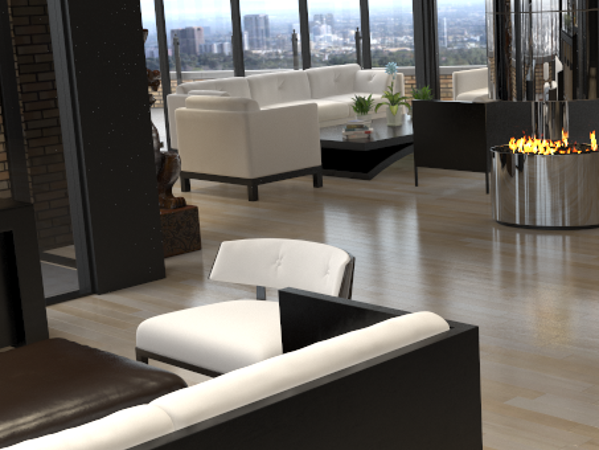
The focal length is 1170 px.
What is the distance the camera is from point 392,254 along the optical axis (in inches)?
298

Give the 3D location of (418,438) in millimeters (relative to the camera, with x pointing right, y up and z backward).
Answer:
(325, -582, -3151)

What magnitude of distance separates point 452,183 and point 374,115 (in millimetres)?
2938

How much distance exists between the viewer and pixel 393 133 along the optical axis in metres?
11.0

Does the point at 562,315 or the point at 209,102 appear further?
the point at 209,102

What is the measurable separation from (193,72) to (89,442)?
10107 mm

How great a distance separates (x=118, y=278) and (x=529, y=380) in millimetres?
2977

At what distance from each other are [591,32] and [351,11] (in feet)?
21.1

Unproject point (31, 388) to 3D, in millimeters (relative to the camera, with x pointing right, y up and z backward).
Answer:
(-870, -533, -3866)

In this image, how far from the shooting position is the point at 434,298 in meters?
6.44

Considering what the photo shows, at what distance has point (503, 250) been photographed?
748cm

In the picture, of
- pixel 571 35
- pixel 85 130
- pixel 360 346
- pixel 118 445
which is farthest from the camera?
pixel 571 35

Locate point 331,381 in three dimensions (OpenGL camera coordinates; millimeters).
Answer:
(80, -391, -2901)

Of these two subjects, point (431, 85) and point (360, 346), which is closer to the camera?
point (360, 346)

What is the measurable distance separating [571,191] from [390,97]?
154 inches

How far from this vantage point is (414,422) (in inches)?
123

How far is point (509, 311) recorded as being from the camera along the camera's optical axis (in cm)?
608

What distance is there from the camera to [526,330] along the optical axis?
5737 mm

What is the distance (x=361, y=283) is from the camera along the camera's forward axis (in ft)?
22.6

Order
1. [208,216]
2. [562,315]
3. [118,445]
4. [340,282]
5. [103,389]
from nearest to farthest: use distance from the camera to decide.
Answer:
[118,445] → [103,389] → [340,282] → [562,315] → [208,216]

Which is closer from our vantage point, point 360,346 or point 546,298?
point 360,346

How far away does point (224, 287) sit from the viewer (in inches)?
276

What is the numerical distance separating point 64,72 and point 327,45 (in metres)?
7.12
